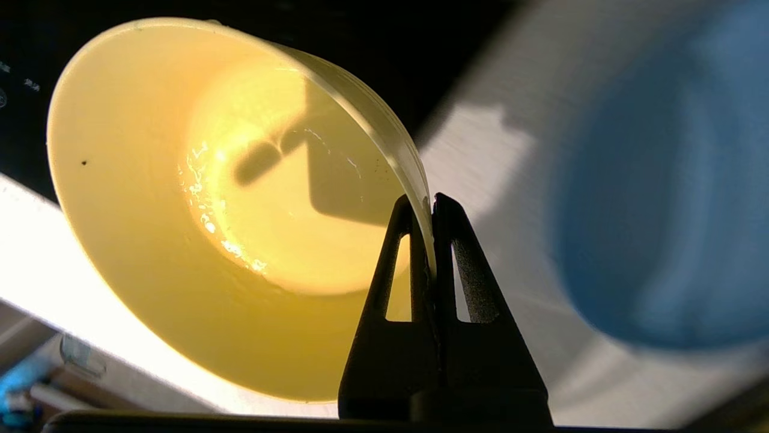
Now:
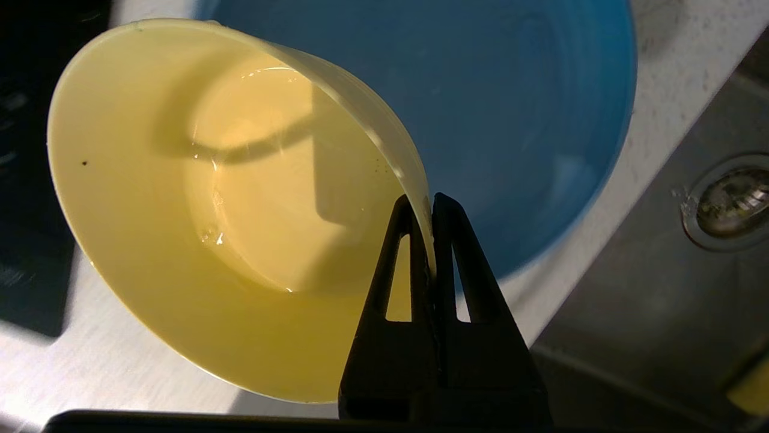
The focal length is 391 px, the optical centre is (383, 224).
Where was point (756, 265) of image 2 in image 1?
out of view
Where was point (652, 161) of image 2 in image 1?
out of view
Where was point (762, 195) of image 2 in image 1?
out of view
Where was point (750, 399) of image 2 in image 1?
out of view
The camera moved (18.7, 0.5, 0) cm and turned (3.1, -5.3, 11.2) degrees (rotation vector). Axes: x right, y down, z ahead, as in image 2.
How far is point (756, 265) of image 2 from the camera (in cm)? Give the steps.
Same point in image 1: out of view, so can't triangulate
Depth by eye ~ 44.7 cm
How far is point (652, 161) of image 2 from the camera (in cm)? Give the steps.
Same point in image 1: out of view, so can't triangulate
Depth by eye ~ 19.6 cm
